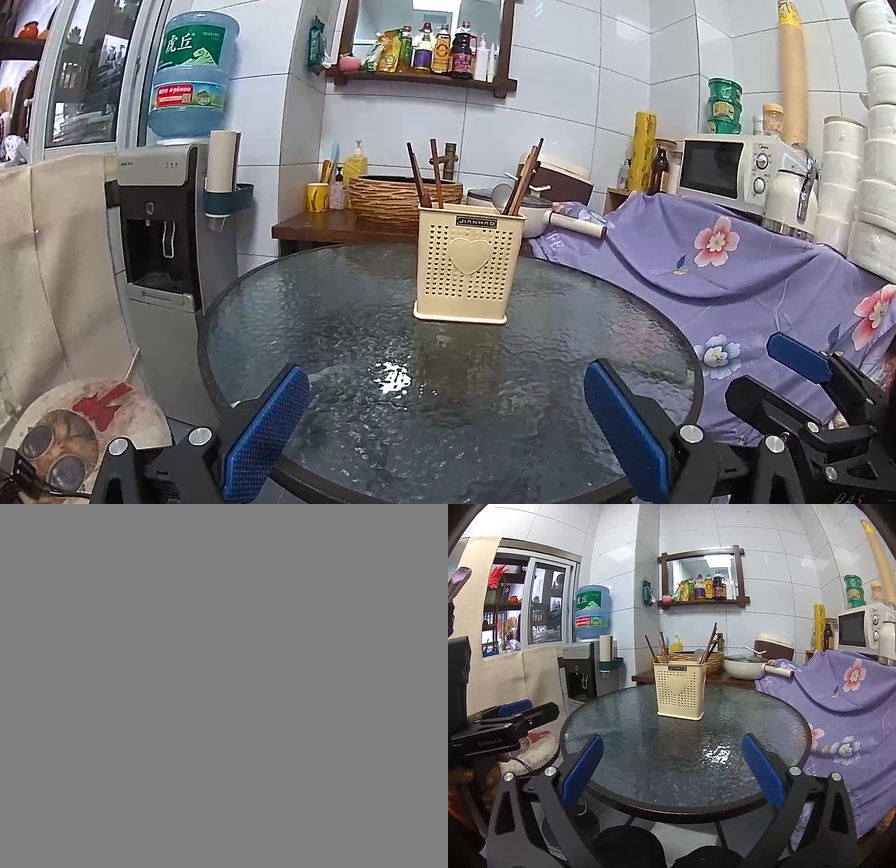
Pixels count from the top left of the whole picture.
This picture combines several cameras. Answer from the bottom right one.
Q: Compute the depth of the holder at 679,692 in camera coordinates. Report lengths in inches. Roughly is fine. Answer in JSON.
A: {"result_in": 18}
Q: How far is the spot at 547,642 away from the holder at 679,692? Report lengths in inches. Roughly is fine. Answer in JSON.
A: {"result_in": 45}
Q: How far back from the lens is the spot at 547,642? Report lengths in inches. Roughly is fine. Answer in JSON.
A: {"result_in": 40}
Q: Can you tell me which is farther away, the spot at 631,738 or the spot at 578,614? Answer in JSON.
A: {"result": "spot at 578,614"}
